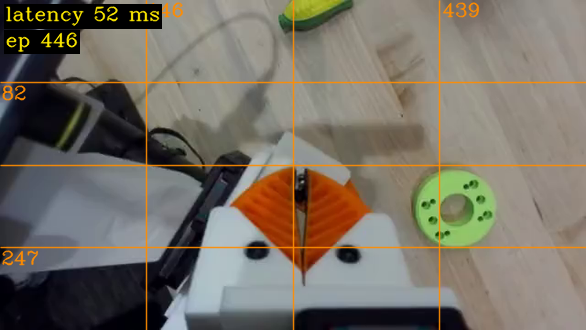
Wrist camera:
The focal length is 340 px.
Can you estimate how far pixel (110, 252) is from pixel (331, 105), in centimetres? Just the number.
28.5
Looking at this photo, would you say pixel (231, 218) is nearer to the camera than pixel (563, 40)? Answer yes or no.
yes
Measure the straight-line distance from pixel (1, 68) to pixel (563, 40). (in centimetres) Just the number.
49.0
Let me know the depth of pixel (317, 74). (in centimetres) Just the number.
39.6
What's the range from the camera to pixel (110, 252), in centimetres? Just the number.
18.0
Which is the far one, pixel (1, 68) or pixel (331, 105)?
pixel (331, 105)
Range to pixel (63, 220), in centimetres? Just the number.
15.2
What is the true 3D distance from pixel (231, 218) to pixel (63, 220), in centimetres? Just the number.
7.5
